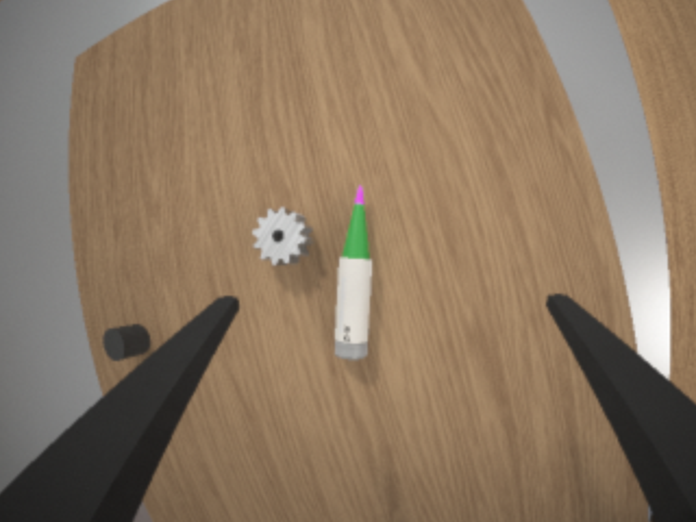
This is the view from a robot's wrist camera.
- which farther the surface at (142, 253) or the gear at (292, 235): the surface at (142, 253)
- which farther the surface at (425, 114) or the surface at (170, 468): the surface at (170, 468)
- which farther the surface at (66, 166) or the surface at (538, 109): the surface at (66, 166)
